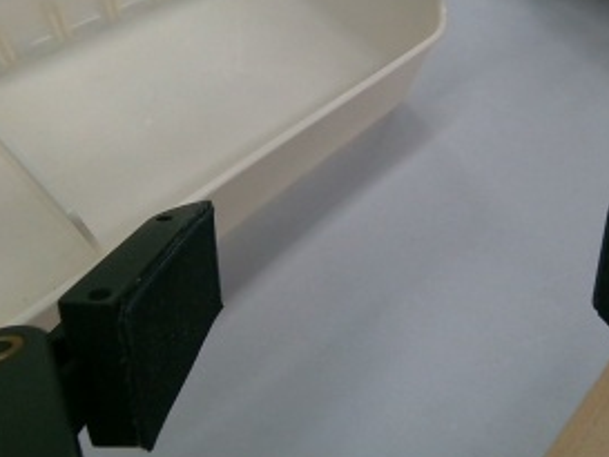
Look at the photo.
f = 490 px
the surface at 215,41 distance to camera ... 242 millimeters
depth to the surface at 480,121 ... 238 millimeters
farther from viewpoint the surface at 70,382 vs the surface at 375,308 ... The surface at 375,308
